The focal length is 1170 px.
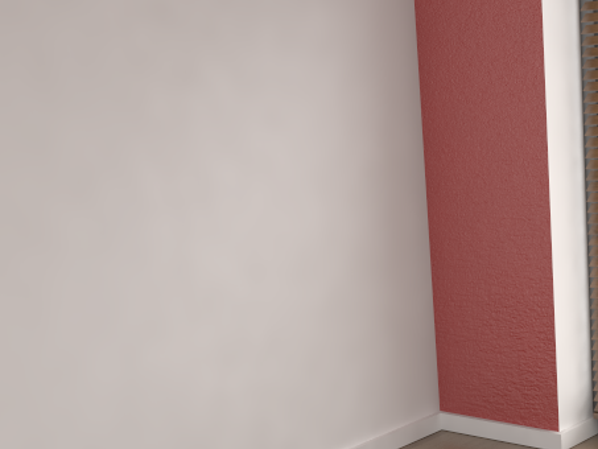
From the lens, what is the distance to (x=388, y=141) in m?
3.81

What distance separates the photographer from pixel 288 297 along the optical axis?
352 cm

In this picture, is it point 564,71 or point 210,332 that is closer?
point 210,332

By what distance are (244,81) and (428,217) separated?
0.91 meters

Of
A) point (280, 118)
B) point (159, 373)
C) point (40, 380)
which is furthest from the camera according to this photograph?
point (280, 118)

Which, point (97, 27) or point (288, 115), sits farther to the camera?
point (288, 115)

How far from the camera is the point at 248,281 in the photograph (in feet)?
11.2

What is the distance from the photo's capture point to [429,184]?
12.9ft

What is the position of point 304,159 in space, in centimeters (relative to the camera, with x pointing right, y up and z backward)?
(2, 19, -355)

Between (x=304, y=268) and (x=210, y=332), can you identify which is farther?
(x=304, y=268)

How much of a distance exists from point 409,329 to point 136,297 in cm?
113

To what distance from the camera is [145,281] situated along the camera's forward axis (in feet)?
10.4

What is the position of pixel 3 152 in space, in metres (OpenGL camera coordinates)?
(-0.69, 0.16, -2.87)

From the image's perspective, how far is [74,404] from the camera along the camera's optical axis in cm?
302

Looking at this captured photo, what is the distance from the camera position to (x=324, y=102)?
11.8 feet

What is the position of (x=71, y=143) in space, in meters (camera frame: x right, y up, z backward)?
(-0.55, 0.20, -3.00)

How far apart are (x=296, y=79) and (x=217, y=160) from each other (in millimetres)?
388

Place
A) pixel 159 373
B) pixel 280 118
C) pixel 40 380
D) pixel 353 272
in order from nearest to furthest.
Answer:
1. pixel 40 380
2. pixel 159 373
3. pixel 280 118
4. pixel 353 272

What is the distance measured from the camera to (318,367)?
3.62 metres

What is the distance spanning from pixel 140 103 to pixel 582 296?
1.57 meters

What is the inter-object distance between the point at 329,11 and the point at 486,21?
498 millimetres

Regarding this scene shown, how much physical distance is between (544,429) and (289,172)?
118 cm

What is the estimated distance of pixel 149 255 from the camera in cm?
317
